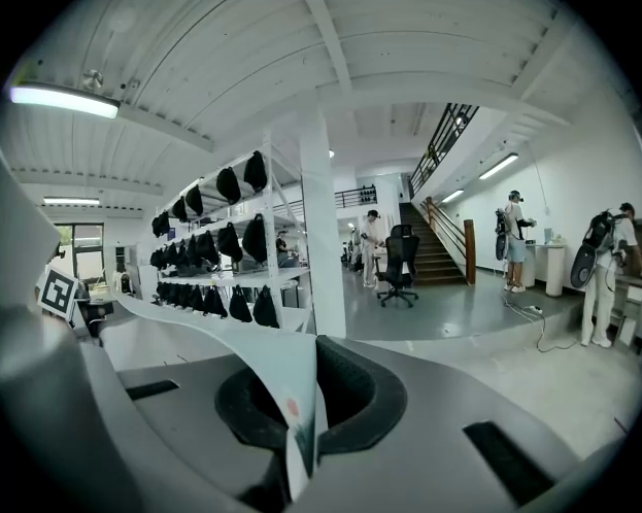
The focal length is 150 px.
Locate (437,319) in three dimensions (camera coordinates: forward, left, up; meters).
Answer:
(1.451, -1.318, -0.712)

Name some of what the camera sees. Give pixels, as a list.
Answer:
- tablecloth (215, 332)

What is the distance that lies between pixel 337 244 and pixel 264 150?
2.787 feet

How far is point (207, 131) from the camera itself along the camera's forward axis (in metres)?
1.424

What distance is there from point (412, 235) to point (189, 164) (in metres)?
3.391

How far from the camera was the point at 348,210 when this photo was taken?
5.903 m

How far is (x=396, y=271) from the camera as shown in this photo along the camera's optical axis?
6.516ft

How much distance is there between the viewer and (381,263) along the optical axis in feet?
7.496

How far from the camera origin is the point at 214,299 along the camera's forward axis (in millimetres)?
978

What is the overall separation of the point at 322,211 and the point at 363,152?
594.3 cm

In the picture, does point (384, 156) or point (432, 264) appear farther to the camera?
point (384, 156)

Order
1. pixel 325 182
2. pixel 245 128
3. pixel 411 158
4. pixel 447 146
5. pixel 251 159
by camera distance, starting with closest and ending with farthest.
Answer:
1. pixel 251 159
2. pixel 325 182
3. pixel 245 128
4. pixel 447 146
5. pixel 411 158

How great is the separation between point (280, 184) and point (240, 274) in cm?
92.3

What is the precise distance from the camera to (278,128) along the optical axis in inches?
56.71

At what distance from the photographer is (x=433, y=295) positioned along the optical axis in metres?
2.203

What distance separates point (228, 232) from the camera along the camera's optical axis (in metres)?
0.889

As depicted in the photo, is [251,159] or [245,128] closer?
[251,159]

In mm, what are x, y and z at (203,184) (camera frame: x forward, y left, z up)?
(1076, 991, 611)
